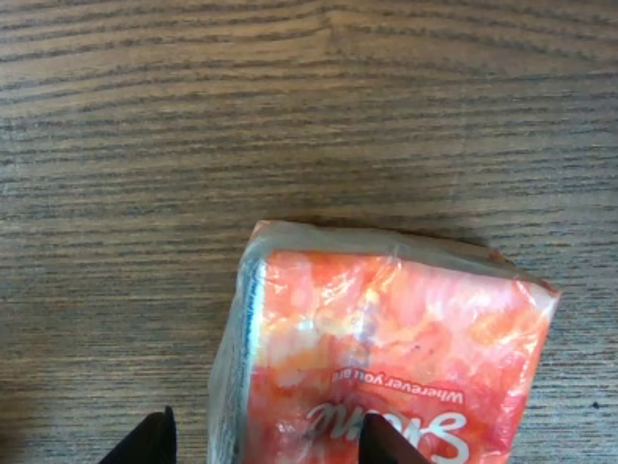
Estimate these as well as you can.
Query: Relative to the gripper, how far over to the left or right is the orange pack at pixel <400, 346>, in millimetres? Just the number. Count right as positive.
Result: 23
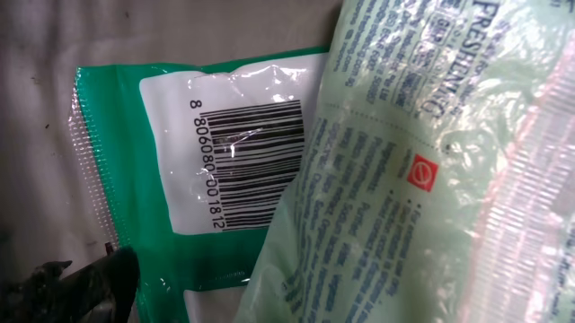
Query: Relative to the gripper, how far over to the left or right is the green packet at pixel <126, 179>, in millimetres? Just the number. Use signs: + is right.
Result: -73
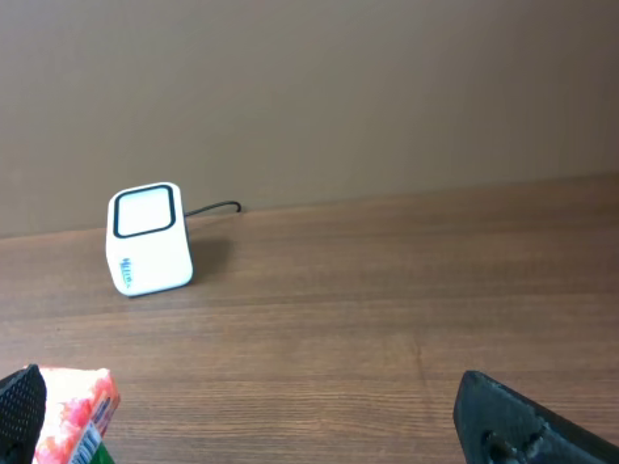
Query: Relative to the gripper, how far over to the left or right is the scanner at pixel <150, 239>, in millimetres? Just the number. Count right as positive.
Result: -112
